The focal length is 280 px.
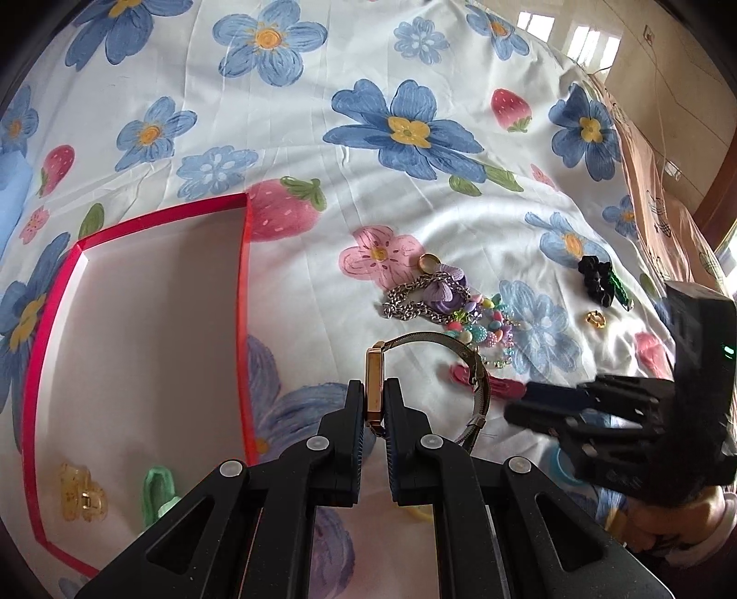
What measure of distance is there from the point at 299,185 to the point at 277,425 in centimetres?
26.2

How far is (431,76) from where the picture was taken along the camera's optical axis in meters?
0.39

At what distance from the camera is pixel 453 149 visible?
42.8cm

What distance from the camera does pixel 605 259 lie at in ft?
1.14

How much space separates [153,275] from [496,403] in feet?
0.96

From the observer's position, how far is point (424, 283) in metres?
0.25

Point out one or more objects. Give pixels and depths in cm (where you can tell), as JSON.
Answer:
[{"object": "wristwatch", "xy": [372, 367], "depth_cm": 11.9}, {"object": "gold ring", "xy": [429, 263]}, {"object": "red-rimmed box", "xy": [240, 323], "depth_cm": 14.9}, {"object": "silver chain", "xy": [415, 300]}, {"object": "green clip", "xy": [159, 489], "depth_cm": 10.6}, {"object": "bead bracelet", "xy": [484, 327]}]

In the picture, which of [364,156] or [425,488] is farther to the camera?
[364,156]

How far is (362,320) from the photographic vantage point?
211mm

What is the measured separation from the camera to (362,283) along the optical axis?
236 millimetres

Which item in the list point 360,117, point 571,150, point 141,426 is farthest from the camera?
point 571,150

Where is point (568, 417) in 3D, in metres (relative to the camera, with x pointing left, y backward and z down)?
(-0.112, -0.127, 0.058)

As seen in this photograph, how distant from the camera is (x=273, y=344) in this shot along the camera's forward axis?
179mm

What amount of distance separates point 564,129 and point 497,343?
66.4cm

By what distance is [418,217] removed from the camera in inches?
11.54

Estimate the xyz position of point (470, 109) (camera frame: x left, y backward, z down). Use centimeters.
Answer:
(-20.0, -44.7, -42.5)

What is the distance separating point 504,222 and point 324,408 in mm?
314

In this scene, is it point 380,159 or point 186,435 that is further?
point 380,159
